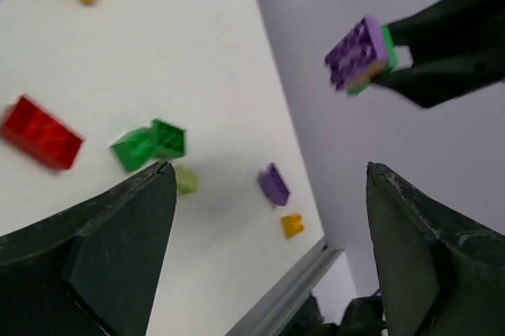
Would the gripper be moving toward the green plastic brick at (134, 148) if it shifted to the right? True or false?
false
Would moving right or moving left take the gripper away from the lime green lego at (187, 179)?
right
